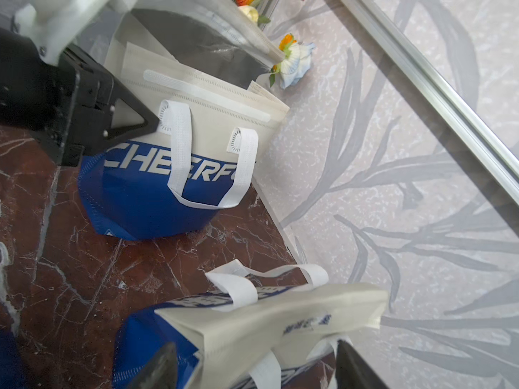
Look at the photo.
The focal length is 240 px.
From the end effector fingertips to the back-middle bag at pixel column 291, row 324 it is 82 millimeters.
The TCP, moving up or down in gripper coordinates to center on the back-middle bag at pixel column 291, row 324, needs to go 53 millimeters down.
